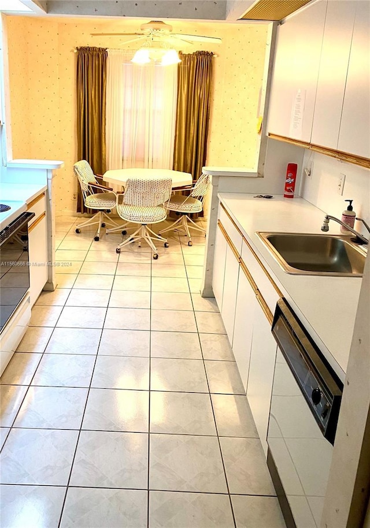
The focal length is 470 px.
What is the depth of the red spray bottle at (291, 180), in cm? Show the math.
Edge pixels: (292, 163), (288, 198)
Actual span ~ 26.6 cm
Apparent span = sqrt((292 - 288)**2 + (198 - 163)**2) = 35 px
Distance from the camera = focal length * actual span / apparent span = 470 * 26.6 / 35 = 357.2 cm
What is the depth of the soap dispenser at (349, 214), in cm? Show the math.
Edge pixels: (350, 199), (346, 234)
Actual span ~ 18.4 cm
Apparent span = sqrt((350 - 346)**2 + (234 - 199)**2) = 35 px
Distance from the camera = focal length * actual span / apparent span = 470 * 18.4 / 35 = 247.1 cm
